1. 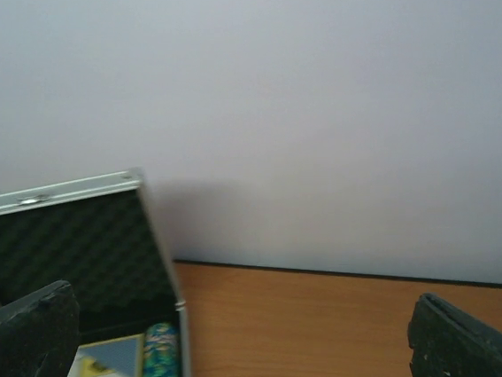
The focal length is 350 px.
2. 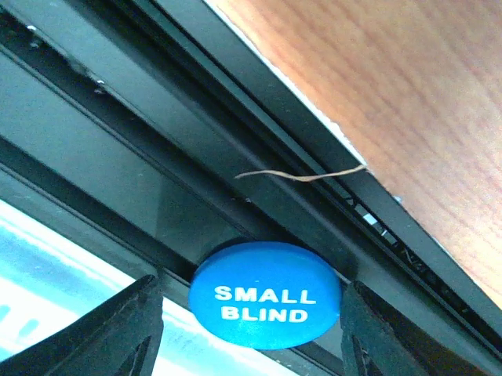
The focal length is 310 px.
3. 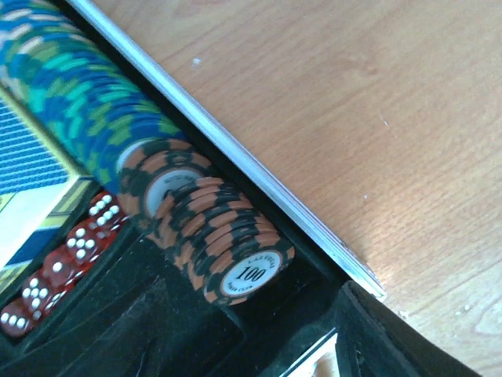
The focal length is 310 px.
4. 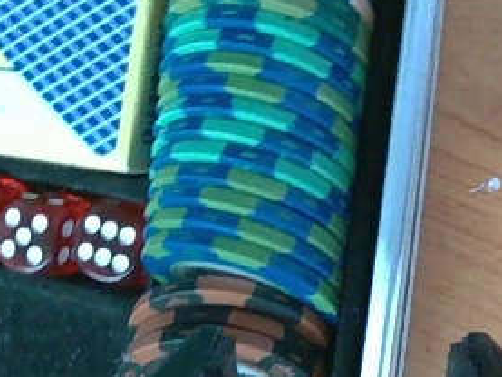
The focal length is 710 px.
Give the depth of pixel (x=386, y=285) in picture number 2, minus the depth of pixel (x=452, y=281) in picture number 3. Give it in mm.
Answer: -35 mm
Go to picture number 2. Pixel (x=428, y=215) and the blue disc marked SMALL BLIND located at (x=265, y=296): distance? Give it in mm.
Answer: roughly 52 mm
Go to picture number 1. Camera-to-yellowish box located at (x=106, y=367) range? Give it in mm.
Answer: roughly 398 mm
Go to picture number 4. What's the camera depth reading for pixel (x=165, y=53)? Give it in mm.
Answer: roughly 133 mm
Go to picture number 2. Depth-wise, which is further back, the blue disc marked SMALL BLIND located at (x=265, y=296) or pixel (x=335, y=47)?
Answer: the blue disc marked SMALL BLIND located at (x=265, y=296)
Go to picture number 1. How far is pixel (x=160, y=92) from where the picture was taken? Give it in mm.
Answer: roughly 418 mm
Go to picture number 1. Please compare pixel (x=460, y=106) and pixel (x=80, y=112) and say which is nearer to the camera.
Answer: pixel (x=460, y=106)
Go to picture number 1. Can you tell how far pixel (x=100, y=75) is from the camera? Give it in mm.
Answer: roughly 419 mm
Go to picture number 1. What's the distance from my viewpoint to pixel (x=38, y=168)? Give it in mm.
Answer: roughly 531 mm
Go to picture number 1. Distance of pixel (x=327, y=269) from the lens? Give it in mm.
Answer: roughly 542 mm
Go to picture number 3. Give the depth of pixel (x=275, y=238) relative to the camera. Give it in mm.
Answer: roughly 113 mm
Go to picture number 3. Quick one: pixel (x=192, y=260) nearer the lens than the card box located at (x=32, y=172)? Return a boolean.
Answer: true
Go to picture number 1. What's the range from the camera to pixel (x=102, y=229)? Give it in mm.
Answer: roughly 363 mm
